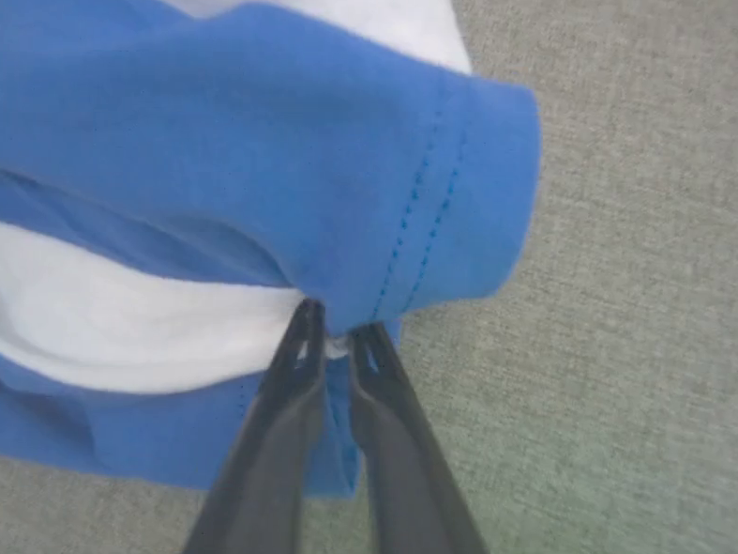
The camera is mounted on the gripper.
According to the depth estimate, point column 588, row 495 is 4.1 inches from the camera.
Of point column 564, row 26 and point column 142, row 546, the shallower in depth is point column 142, row 546.
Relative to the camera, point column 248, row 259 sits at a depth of 3.9 inches.
